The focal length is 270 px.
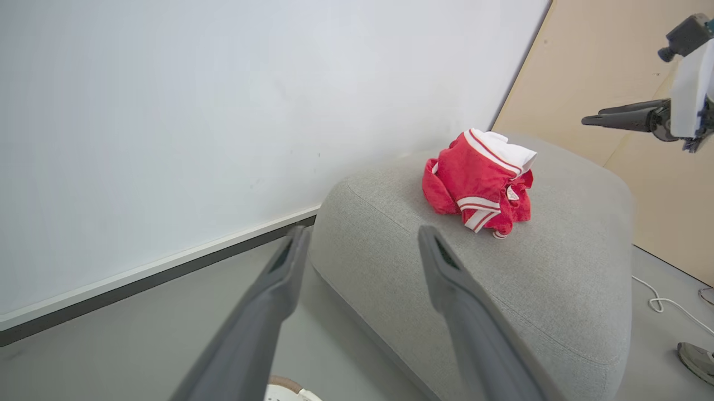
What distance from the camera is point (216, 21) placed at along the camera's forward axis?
43.3cm

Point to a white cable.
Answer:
(671, 302)

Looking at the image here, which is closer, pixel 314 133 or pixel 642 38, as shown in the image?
pixel 314 133

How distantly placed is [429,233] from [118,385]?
0.643 metres

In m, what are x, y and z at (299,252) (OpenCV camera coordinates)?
(-0.020, 0.013, 0.094)

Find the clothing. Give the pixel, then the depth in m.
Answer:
(479, 187), 0.397 m

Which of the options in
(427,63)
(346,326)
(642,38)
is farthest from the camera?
(642,38)

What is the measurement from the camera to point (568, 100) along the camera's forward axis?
1302mm

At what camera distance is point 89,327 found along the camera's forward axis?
511mm

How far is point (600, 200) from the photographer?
63.5cm

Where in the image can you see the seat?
[558,267]

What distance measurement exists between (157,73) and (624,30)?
1.694 meters

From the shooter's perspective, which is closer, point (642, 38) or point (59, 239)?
point (59, 239)

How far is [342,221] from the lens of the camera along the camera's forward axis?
1.735 ft

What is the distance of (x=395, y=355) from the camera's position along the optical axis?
0.535 metres

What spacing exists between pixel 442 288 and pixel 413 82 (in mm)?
940

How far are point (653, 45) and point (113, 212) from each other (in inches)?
74.41

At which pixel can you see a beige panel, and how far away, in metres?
[625, 66], 1.118 metres

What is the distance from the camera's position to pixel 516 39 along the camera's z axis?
4.165ft

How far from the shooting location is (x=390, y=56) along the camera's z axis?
755mm

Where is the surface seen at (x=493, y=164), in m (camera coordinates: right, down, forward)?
(0.200, -0.073, 0.397)

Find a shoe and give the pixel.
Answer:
(696, 362)
